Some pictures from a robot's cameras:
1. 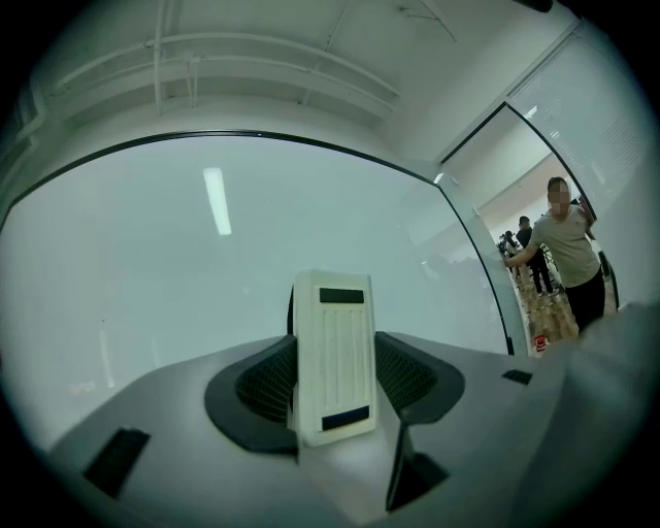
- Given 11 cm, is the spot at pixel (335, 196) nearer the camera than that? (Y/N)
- N
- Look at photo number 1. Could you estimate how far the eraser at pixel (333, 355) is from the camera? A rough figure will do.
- Roughly 8 cm
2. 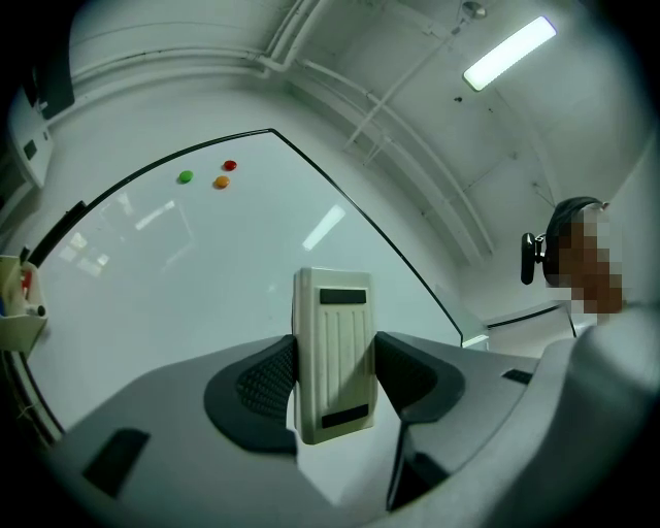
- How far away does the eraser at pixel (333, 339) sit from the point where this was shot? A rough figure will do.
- Roughly 8 cm
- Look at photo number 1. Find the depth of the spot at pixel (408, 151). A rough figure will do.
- Roughly 142 cm
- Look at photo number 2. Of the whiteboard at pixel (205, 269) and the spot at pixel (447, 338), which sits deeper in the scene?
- The spot at pixel (447, 338)
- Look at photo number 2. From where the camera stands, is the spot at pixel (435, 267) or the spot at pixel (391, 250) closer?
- The spot at pixel (391, 250)
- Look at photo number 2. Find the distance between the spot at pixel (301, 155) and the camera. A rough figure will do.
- Roughly 45 cm
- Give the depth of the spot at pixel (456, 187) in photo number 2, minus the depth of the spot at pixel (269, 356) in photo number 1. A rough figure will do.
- 143 cm
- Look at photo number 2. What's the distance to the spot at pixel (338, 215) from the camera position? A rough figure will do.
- Roughly 43 cm
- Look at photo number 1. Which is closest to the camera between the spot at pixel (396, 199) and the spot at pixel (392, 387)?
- The spot at pixel (392, 387)
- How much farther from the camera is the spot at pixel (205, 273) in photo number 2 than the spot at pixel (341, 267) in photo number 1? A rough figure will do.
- 7 cm
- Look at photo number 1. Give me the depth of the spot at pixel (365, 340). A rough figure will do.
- Roughly 9 cm
